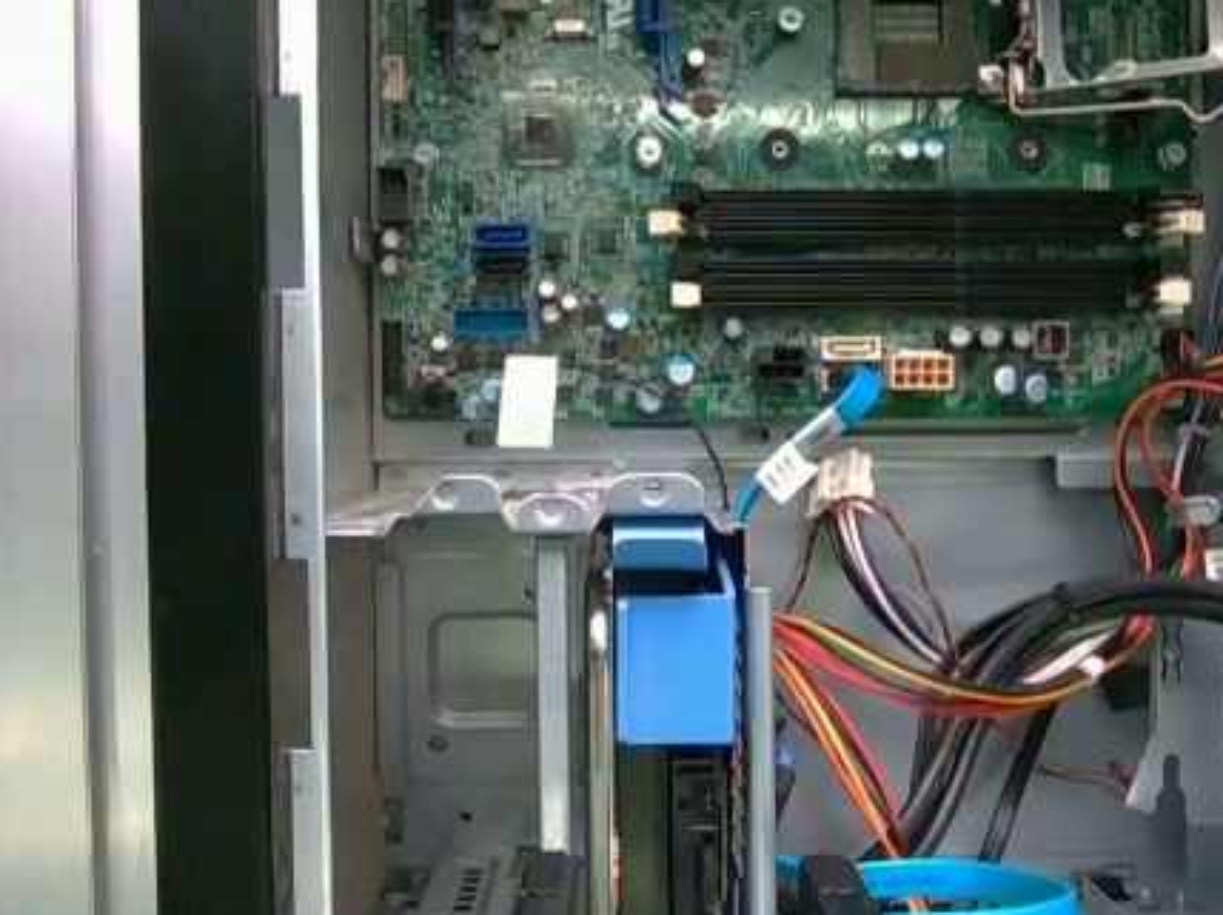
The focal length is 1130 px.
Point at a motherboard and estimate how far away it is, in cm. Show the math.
Position in the image: (708, 15)
Edge pixels: (377, 92), (1144, 92)
Size in pixels = 1144 - 377 = 767 px
Real size ≈ 22.4 cm
Depth = focal length × real size / size in pixels = 1130 × 22.4 / 767 = 33.0 cm
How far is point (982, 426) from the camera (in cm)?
34.4
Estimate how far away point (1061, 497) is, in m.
0.35
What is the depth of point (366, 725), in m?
0.34
